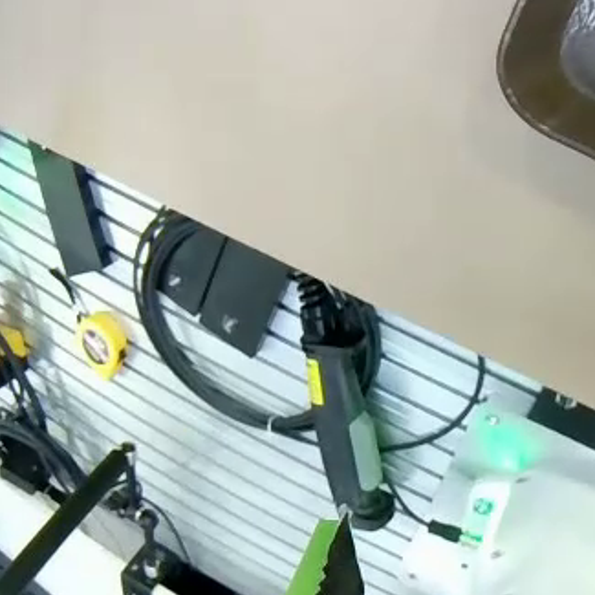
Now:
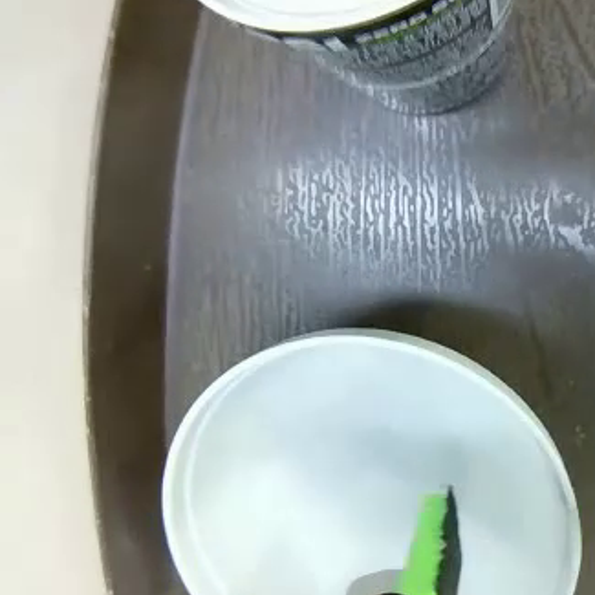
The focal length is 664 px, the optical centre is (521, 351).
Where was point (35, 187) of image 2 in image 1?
out of view
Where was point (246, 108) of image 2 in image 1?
out of view
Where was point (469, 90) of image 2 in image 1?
out of view
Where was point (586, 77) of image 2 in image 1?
out of view
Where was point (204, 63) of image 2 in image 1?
out of view
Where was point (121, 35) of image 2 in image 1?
out of view
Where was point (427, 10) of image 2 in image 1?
out of view
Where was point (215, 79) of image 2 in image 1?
out of view
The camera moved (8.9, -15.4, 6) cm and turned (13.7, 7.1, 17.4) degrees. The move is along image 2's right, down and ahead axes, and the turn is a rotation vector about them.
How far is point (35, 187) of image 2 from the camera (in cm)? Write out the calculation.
In image 1: out of view, so can't triangulate
Estimated depth ≈ 18.9 cm
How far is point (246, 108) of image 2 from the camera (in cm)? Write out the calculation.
In image 1: out of view, so can't triangulate
Estimated depth ≈ 18.4 cm
